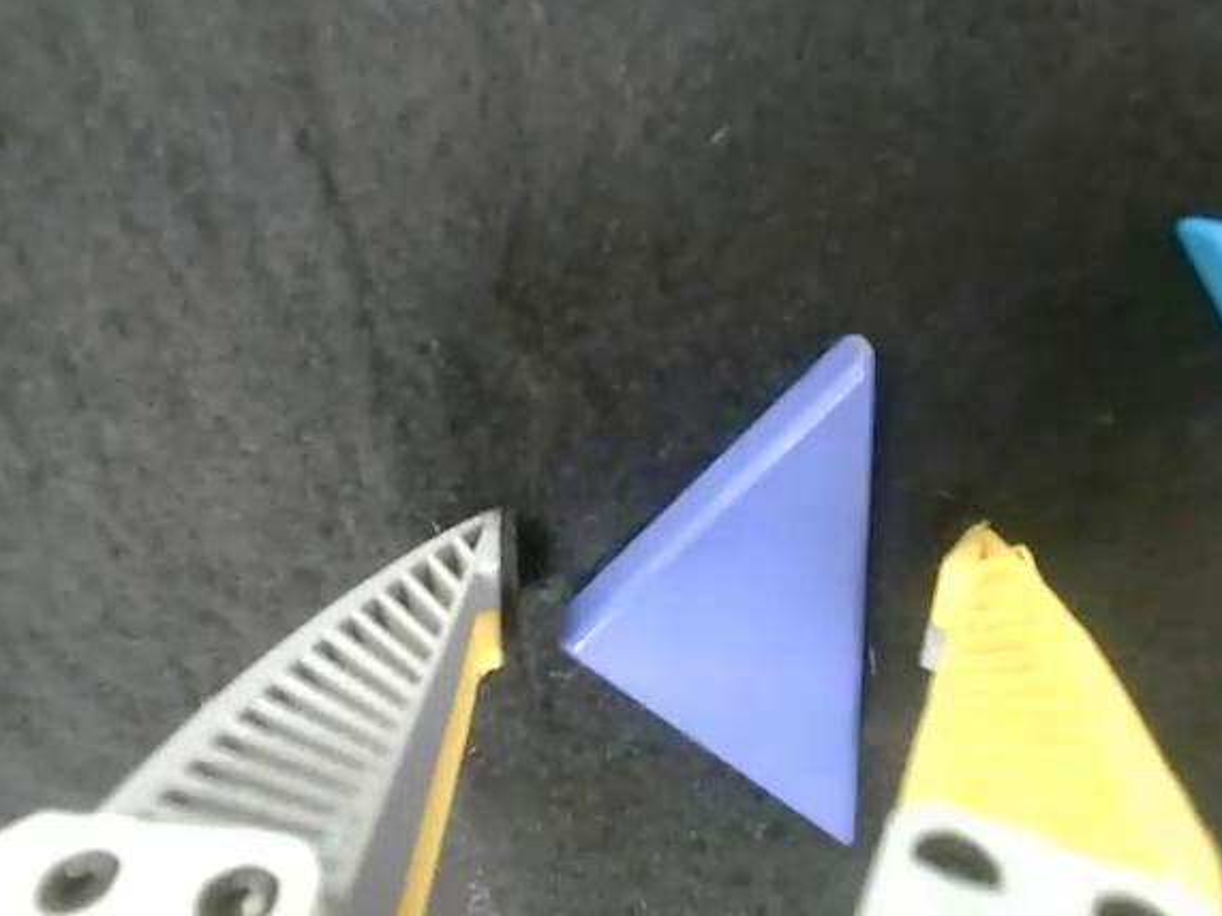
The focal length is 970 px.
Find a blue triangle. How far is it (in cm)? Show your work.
Pixel: (722, 621)
Edges: (598, 577), (863, 590)
Apparent size = sqrt((863 - 598)^2 + (590 - 577)^2) = 265 px
True size: about 2.8 cm
Depth = focal length * true size / apparent size = 970 * 2.8 / 265 = 10.2 cm
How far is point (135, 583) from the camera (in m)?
0.108
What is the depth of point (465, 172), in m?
0.088
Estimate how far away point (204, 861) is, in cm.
7.0
